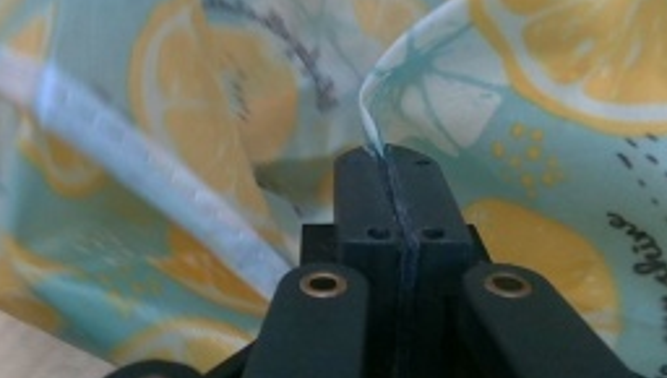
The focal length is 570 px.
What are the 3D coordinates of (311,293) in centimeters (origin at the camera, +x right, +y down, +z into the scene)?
(-0.3, 1.3, 7.1)

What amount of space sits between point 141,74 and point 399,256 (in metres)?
0.059

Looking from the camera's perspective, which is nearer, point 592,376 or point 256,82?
point 592,376

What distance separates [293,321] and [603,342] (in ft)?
0.112

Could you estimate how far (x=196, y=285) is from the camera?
125 mm

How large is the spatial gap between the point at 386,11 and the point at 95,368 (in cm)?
12.6

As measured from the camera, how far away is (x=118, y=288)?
118mm

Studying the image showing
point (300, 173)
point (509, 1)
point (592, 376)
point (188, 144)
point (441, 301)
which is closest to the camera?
point (592, 376)

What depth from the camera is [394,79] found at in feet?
0.425

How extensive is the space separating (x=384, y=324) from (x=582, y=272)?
6.8 cm

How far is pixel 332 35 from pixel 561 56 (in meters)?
0.060

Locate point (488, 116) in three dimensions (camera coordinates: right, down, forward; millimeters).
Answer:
(38, -18, 140)

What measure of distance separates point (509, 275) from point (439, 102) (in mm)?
62

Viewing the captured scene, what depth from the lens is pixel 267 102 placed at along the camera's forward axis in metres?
0.153

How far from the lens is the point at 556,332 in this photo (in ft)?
0.212

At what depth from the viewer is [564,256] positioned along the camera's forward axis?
0.132 metres

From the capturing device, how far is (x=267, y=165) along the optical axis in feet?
0.489

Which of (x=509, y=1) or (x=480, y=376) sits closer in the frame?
(x=480, y=376)

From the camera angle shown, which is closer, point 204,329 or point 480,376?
point 480,376

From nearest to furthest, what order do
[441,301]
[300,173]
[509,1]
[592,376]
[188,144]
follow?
[592,376]
[441,301]
[188,144]
[509,1]
[300,173]

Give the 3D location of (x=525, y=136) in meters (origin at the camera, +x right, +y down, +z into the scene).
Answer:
(0.047, -0.013, 0.138)

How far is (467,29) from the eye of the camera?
5.12 inches

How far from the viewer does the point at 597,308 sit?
0.131m
